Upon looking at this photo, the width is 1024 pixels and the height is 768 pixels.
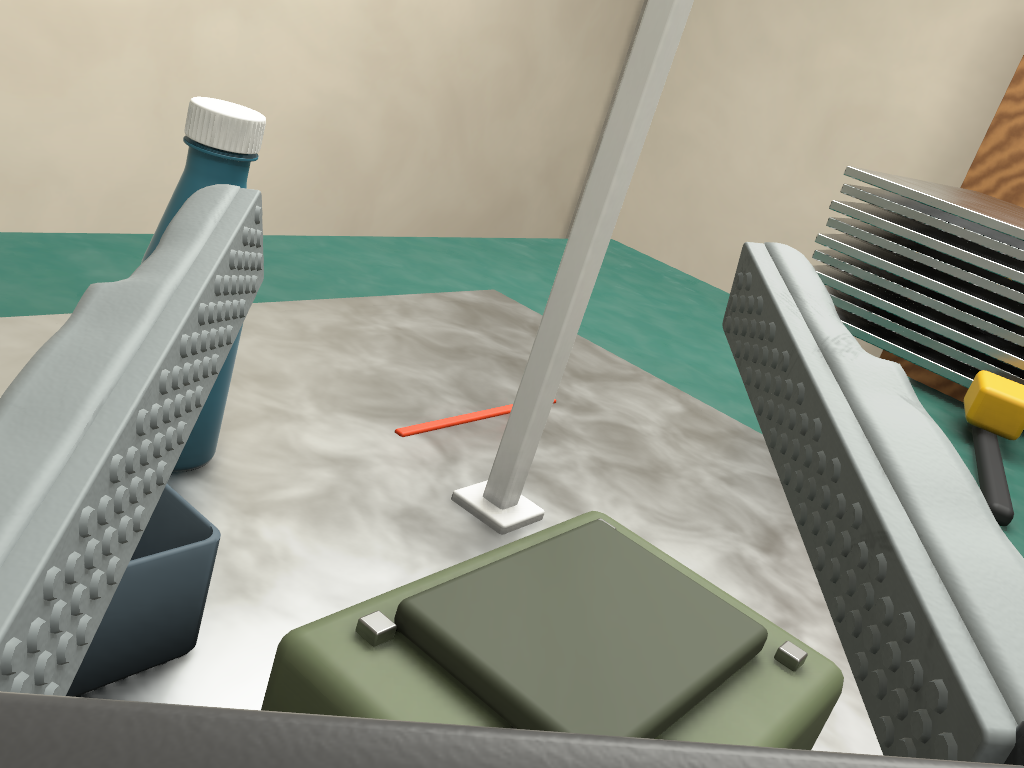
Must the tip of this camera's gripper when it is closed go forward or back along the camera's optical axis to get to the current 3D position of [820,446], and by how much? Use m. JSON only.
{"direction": "back", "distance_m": 0.044}

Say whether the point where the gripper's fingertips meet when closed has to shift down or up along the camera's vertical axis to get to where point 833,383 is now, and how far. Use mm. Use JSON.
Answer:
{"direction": "down", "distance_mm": 21}

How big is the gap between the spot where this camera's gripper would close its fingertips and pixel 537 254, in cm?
104.9

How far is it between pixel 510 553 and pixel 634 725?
113 mm

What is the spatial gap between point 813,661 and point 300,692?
8.37 inches

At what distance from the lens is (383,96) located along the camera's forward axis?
6.453 ft

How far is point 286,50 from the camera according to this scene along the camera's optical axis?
1.741 m

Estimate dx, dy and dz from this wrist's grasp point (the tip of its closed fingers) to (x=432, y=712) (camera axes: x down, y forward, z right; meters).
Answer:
(0.125, 0.138, -0.023)

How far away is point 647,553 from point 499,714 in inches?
4.98

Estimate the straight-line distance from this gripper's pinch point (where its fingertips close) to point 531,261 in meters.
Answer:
1.005

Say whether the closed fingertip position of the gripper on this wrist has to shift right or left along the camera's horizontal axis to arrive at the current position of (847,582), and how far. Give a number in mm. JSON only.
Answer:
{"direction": "right", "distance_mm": 40}

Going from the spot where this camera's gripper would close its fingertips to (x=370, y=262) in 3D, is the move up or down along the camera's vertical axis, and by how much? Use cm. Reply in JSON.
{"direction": "up", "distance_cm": 9.9}

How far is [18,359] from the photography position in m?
0.546

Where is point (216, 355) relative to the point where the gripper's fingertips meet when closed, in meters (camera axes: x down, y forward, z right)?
(0.017, -0.029, -0.040)

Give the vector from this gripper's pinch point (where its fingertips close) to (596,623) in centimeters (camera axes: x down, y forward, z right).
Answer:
(10.9, 18.7, 3.3)

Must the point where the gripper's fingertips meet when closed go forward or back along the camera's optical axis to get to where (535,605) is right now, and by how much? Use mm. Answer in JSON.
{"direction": "forward", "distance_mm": 186}

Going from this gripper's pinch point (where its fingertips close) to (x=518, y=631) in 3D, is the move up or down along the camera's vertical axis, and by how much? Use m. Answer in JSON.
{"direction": "down", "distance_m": 0.107}

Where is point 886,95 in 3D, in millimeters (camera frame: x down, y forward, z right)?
(-645, 2164, 837)

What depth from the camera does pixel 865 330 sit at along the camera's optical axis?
120.1 centimetres

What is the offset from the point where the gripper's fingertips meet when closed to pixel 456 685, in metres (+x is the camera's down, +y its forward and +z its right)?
(0.121, 0.153, -0.016)
